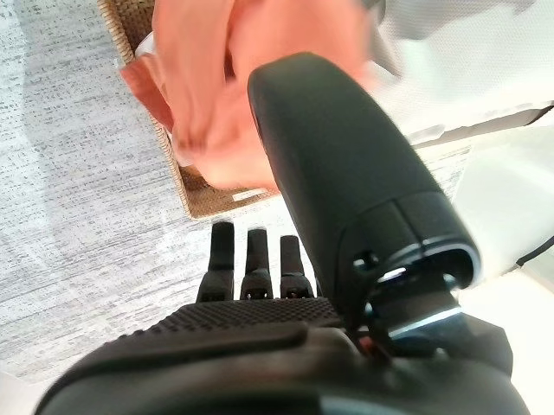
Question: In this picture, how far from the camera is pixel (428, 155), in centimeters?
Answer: 110.7 cm.

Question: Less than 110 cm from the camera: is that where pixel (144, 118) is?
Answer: Yes.

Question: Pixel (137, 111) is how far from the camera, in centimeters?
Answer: 62.4 cm.

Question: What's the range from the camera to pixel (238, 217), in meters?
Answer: 0.946 m.

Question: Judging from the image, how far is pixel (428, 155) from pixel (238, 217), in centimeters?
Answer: 82.7 cm.

